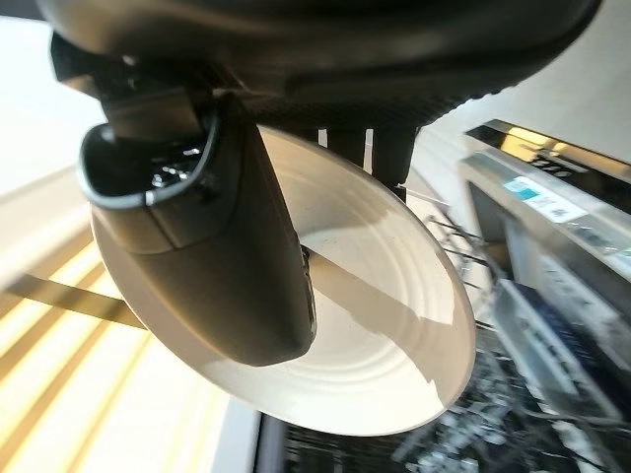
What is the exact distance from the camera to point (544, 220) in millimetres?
346

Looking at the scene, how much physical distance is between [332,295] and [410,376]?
0.059 meters

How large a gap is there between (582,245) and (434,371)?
272mm

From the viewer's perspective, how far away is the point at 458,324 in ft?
0.383

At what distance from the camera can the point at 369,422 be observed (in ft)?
0.563

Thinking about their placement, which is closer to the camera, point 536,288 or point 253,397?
point 253,397

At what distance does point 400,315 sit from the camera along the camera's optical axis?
143 mm

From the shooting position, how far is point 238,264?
61 mm

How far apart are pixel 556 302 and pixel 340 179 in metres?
0.410

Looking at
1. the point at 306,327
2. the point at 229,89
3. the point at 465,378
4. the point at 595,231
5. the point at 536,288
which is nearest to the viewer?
the point at 229,89

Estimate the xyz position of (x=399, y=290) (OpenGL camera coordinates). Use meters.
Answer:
(0.038, -0.020, -0.133)

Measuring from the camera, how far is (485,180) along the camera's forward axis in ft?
1.543

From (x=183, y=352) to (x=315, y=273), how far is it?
11.0 cm

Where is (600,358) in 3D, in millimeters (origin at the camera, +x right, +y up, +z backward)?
(306, -119, -313)

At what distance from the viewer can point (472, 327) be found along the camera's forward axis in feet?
0.367

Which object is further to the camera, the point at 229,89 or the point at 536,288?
the point at 536,288

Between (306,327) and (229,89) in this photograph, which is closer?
(229,89)

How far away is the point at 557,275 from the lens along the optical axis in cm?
35.4

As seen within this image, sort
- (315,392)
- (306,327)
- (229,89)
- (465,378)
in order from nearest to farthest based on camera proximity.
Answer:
(229,89) → (306,327) → (465,378) → (315,392)

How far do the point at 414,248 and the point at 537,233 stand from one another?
0.355 m

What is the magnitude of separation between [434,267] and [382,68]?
7.7cm

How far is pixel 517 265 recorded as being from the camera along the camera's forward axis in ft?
1.451

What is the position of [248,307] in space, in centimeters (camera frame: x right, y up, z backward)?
(-1.5, -1.4, -6.8)
